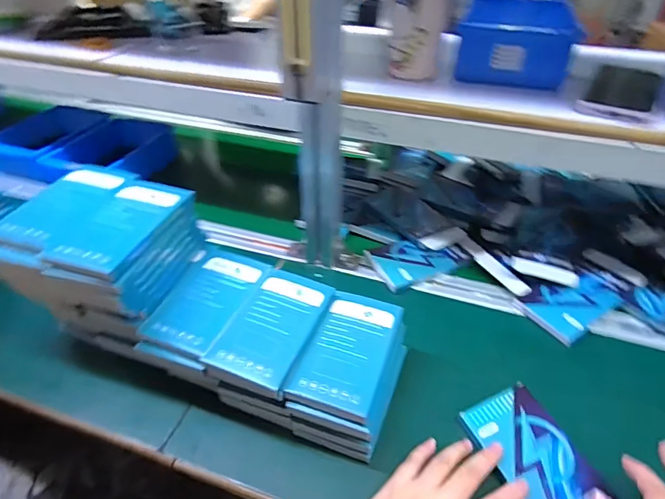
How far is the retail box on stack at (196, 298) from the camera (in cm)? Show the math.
Edge pixels: (239, 255), (165, 348)
Real size: about 12.5 cm
Size in pixels = sqrt((239 - 165)^2 + (348 - 255)^2) = 119 px
Focal length: about 440 px
Depth = focal length * real size / size in pixels = 440 * 12.5 / 119 = 46.2 cm
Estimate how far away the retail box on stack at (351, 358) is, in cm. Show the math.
Edge pixels: (371, 298), (324, 412)
Real size: about 11.9 cm
Size in pixels = sqrt((371 - 324)^2 + (412 - 298)^2) = 123 px
Depth = focal length * real size / size in pixels = 440 * 11.9 / 123 = 42.6 cm
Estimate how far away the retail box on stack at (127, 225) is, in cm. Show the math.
Edge pixels: (64, 269), (182, 190)
Real size: about 14.0 cm
Size in pixels = sqrt((182 - 64)^2 + (269 - 190)^2) = 142 px
Depth = focal length * real size / size in pixels = 440 * 14.0 / 142 = 43.4 cm
